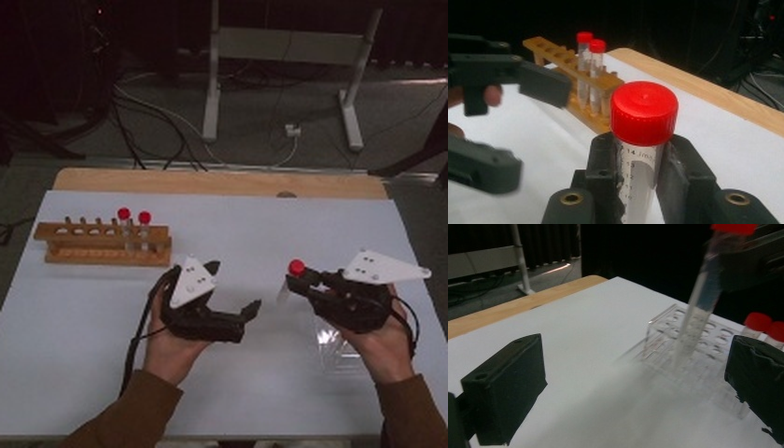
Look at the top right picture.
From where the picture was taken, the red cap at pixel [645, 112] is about 7.2 cm away.
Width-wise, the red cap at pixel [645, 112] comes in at 1.8 cm.
